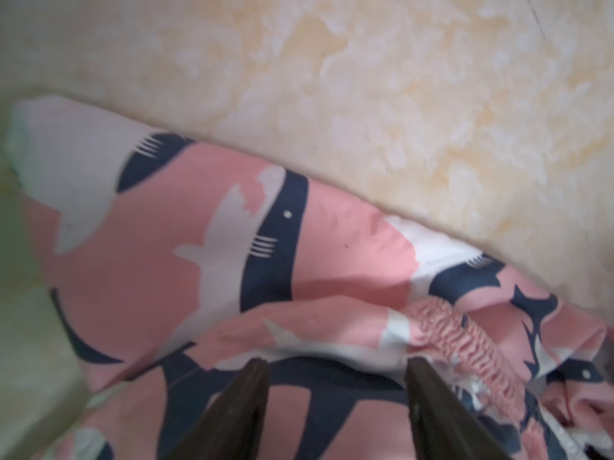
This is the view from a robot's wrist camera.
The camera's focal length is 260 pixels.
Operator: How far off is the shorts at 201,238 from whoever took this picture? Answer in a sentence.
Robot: In this image, the depth of the shorts at 201,238 is roughly 128 millimetres.
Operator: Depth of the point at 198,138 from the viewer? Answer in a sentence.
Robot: The point at 198,138 lies at roughly 141 millimetres from the camera.
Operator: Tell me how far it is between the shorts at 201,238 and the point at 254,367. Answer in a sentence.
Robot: The shorts at 201,238 and the point at 254,367 sit about 62 millimetres from each other.
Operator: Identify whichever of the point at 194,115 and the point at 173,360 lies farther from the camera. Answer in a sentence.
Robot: Looking at the point at 194,115 and the point at 173,360, the one further back is the point at 194,115.
